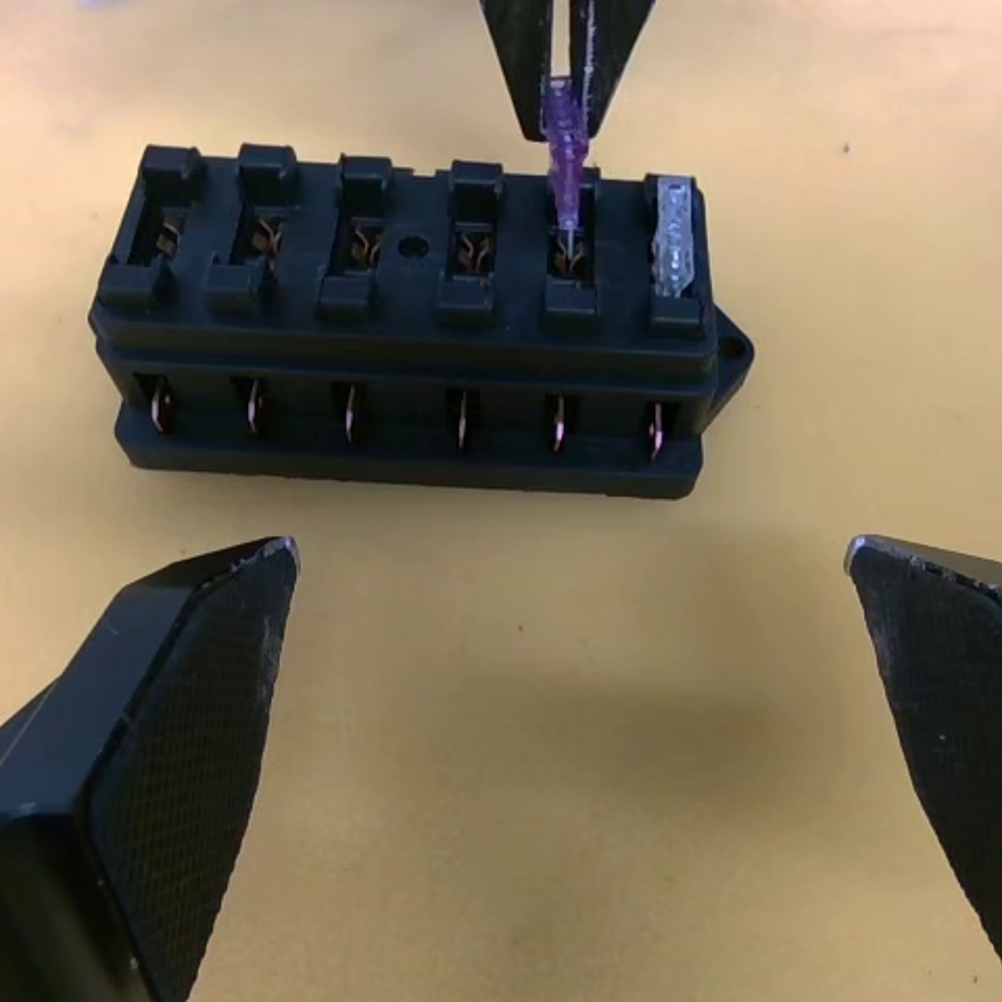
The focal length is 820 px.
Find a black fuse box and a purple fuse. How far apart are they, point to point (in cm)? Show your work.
Black fuse box: at (412, 337), depth ≈ 11.3 cm
Purple fuse: at (564, 157), depth ≈ 10.9 cm
Offset in the image plane ≈ 3.1 cm
Depth offset = 11.3 - 10.9 = 0.4 cm
Straight-line distance = sqrt(offset in the image plane^2 + depth offset^2) = sqrt(3.1^2 + 0.4^2) = 3.1 cm
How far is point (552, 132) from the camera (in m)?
0.11
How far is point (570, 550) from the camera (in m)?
0.13
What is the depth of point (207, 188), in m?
0.13
